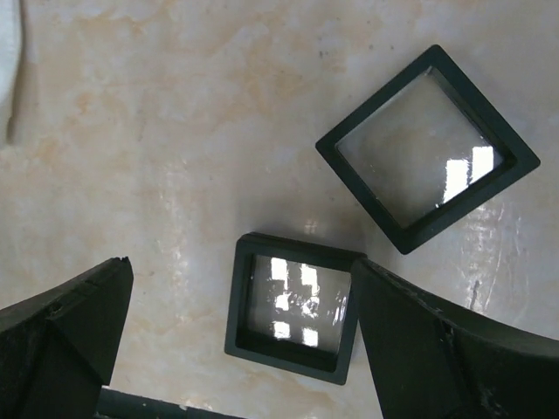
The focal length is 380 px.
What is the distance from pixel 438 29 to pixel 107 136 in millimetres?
201

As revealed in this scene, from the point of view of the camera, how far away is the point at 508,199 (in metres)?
0.19

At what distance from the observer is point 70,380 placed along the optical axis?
0.304 ft

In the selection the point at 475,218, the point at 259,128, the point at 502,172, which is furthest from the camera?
the point at 259,128

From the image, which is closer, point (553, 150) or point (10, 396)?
point (10, 396)

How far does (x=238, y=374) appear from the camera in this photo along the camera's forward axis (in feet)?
0.79

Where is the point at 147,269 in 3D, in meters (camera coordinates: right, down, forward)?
(-0.089, 0.040, 0.247)

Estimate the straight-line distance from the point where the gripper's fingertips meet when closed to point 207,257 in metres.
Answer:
0.09

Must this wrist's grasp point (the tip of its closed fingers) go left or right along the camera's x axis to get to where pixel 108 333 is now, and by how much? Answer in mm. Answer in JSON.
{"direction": "left", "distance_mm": 40}

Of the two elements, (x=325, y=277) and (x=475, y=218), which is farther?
(x=325, y=277)

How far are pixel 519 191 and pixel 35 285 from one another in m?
0.32

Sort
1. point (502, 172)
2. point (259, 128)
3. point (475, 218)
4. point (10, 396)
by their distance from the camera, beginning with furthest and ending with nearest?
point (259, 128), point (475, 218), point (502, 172), point (10, 396)

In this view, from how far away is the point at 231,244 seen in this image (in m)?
0.23

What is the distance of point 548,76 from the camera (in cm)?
17.9

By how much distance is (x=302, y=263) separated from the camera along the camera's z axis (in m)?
0.22

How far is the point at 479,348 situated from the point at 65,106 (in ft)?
0.89

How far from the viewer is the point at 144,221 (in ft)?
0.80

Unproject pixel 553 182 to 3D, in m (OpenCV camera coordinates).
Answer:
(0.126, -0.012, 0.185)

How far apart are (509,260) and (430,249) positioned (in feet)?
0.12

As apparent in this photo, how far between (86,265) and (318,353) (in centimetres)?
17.1

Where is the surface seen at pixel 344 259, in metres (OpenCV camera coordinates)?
(0.033, 0.026, 0.196)

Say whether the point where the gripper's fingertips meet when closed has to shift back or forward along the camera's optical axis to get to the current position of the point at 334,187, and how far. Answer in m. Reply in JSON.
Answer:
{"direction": "forward", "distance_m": 0.062}

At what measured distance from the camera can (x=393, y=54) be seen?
0.19 m

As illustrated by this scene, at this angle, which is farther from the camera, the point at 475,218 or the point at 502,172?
the point at 475,218

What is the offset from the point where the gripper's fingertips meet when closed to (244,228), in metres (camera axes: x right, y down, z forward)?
(-0.005, -0.010, 0.078)

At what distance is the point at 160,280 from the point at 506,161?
8.11 inches

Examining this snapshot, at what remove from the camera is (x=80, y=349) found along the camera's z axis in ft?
0.32
